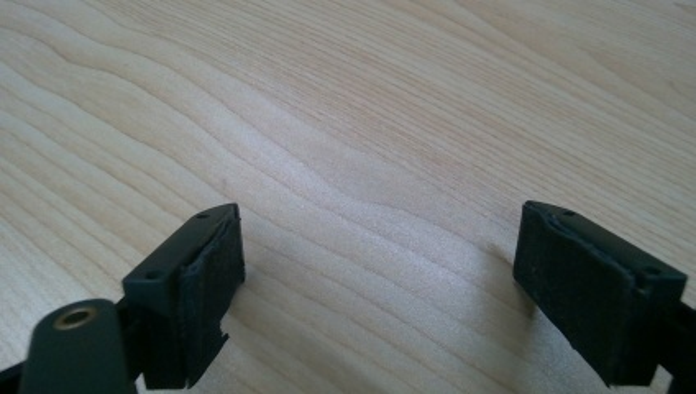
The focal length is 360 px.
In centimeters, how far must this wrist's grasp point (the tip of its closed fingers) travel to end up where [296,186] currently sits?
2.9

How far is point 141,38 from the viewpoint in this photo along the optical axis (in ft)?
0.499

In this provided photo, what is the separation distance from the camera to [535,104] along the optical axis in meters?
0.136

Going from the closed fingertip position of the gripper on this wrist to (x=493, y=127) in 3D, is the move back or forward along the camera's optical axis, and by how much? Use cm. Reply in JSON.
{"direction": "forward", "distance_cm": 1.8}

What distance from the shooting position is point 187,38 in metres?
0.152

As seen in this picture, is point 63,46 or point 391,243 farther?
point 63,46

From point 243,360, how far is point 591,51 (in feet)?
0.583

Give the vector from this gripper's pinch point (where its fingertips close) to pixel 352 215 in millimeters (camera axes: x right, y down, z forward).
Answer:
(-7, -3, 0)

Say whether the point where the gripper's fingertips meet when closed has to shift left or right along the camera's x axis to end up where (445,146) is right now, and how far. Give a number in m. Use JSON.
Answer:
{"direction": "right", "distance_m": 0.026}

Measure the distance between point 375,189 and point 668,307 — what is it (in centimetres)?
7.6

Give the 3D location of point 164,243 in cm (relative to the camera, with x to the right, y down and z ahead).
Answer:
(-3.5, 0.9, 6.9)

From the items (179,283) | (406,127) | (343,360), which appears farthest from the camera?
(406,127)

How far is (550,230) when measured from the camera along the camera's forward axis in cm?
7.7

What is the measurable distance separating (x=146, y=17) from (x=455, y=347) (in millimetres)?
181

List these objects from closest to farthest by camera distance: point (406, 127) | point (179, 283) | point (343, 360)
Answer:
point (179, 283) < point (343, 360) < point (406, 127)

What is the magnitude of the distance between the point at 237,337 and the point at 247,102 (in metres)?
0.084

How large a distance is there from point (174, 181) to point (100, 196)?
0.024 m

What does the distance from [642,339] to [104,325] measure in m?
0.088

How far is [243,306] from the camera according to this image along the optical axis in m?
0.099

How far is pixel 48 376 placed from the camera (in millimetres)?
46

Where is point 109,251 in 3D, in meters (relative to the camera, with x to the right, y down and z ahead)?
(-0.071, 0.016, 0.106)

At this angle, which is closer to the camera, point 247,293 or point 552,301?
point 552,301

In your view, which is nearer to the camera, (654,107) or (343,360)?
(343,360)

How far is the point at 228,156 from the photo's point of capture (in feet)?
0.404

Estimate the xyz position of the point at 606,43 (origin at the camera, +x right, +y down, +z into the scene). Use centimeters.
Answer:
(11.3, -6.7, 15.3)

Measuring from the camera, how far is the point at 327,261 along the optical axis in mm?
105

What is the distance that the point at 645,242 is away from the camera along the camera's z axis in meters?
0.109
